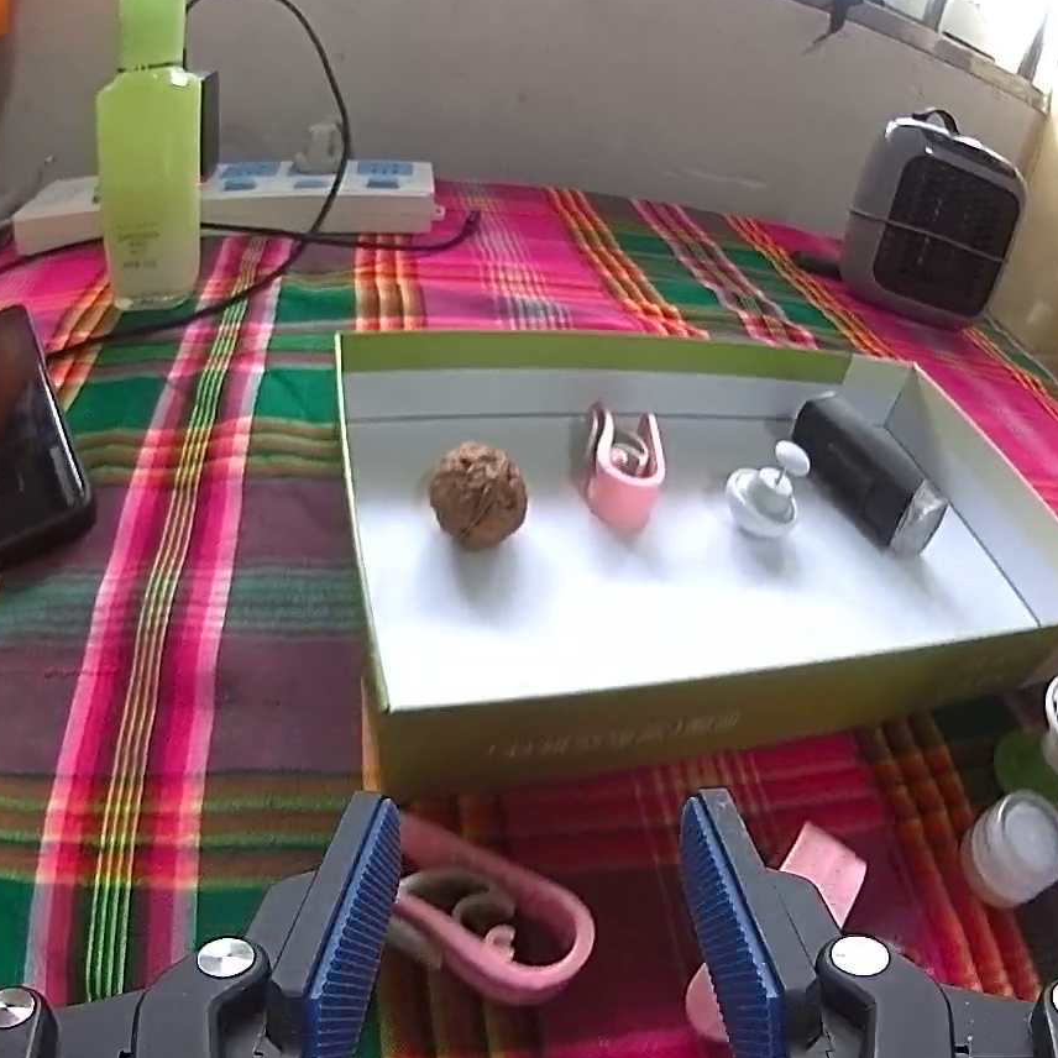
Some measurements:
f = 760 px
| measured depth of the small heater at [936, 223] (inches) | 15 |
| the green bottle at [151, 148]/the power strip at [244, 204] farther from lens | power strip |
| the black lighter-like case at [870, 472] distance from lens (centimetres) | 24 |
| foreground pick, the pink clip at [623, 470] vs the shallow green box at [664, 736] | shallow green box |
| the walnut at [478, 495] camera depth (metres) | 0.20 |
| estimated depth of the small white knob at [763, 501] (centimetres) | 23 |
